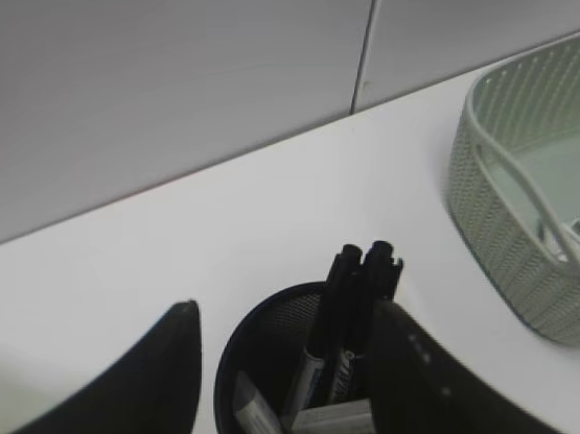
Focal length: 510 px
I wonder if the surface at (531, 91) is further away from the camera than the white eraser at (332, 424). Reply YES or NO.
YES
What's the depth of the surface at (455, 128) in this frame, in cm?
Approximately 36.8 centimeters.
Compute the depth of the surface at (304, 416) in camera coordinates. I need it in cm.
Depth: 20.0 centimeters.
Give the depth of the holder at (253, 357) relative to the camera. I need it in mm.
The camera is 197 millimeters from the holder at (253, 357).
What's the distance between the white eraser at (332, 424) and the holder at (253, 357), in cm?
Around 3.8 centimeters, point to point.
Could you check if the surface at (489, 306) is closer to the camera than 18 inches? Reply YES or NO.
YES
